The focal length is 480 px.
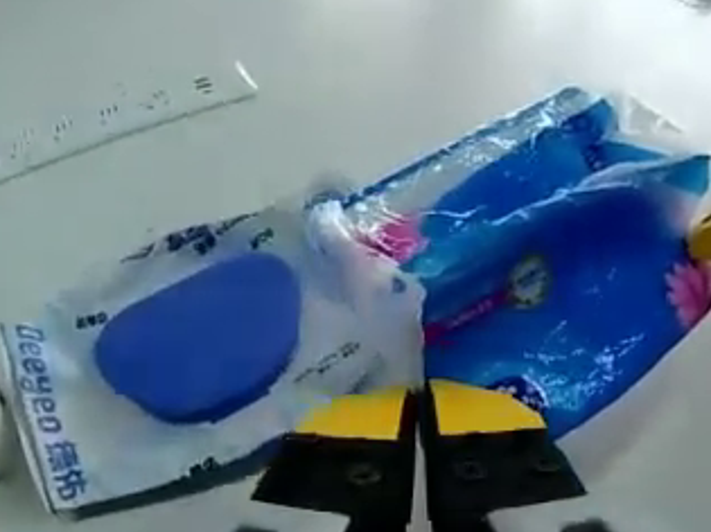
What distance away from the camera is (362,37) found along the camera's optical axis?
0.43 meters

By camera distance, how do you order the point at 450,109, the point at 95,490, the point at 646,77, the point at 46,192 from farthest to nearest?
the point at 646,77, the point at 450,109, the point at 46,192, the point at 95,490

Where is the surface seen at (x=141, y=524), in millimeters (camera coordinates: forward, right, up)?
(173, -96, -117)

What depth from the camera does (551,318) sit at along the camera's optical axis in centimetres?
13.0

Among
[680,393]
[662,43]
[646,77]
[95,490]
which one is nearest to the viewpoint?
[95,490]

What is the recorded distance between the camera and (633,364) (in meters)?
0.13

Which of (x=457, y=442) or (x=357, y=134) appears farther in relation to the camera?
(x=357, y=134)

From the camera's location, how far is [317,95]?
1.195 ft

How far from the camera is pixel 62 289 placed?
240 mm

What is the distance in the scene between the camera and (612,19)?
21.17 inches

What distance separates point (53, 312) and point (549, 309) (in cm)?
23.4

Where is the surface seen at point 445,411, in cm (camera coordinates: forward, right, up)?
(10.0, 1.9, -3.2)

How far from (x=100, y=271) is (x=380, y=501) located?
226 mm

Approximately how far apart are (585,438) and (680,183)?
0.13 meters

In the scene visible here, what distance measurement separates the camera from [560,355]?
127 mm

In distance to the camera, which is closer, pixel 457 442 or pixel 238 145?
pixel 457 442

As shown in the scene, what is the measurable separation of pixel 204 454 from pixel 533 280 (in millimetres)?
149

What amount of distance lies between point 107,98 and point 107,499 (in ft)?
1.05

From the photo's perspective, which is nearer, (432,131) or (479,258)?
(479,258)

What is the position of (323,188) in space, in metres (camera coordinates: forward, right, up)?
(0.260, -0.018, 0.042)

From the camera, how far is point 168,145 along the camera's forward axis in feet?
1.05

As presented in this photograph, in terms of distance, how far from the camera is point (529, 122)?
15.8 centimetres

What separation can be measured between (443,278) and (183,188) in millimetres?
226
